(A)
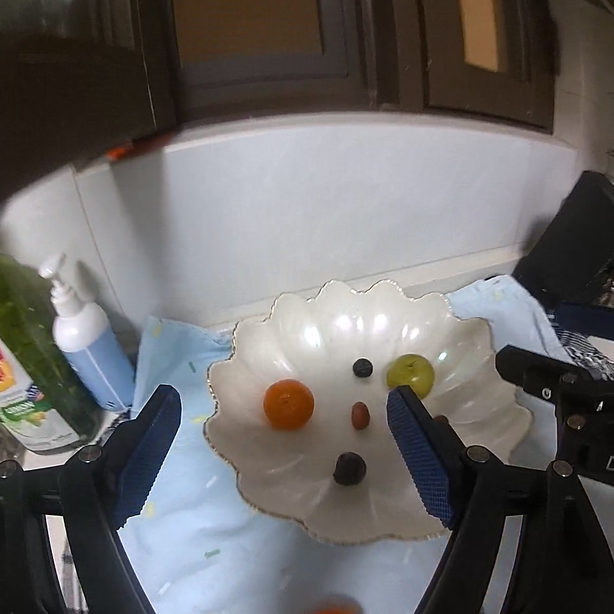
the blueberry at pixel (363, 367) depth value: 33 centimeters
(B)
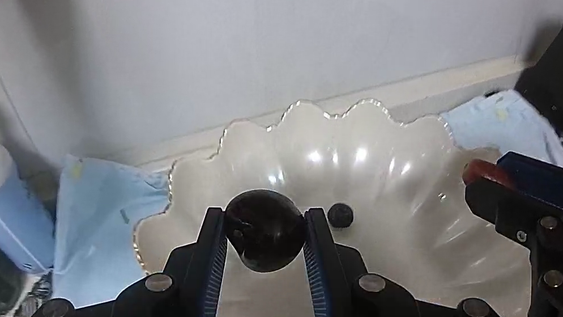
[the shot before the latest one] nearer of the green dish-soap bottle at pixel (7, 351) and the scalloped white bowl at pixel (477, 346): the green dish-soap bottle
